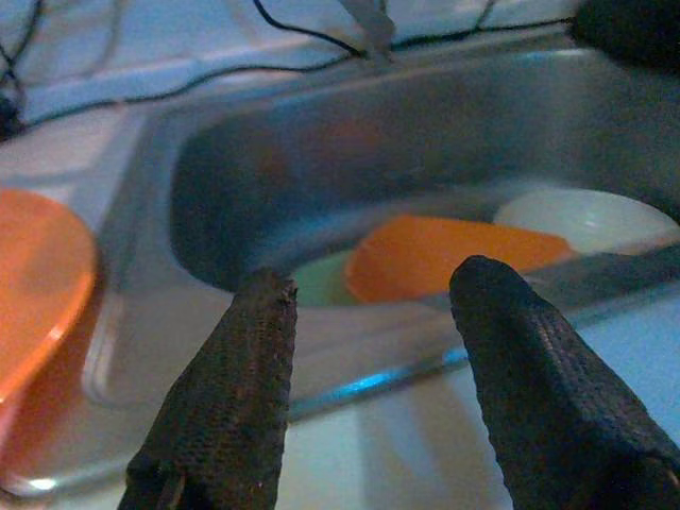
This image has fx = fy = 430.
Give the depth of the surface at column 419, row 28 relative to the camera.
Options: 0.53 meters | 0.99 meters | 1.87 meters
0.53 meters
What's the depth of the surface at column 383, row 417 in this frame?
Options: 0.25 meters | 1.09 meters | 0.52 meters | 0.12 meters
0.12 meters
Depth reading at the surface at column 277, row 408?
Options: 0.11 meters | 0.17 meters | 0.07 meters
0.07 meters
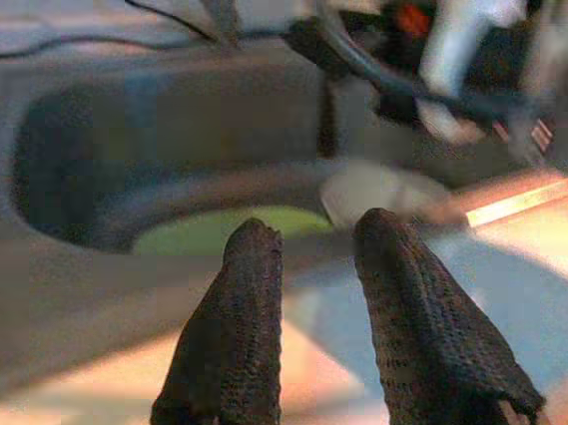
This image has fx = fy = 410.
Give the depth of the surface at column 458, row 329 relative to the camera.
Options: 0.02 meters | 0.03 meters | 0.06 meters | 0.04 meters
0.06 meters
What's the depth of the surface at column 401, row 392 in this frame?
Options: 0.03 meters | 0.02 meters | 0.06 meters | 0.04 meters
0.06 meters
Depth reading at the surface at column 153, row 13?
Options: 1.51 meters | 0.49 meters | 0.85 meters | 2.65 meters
0.49 meters
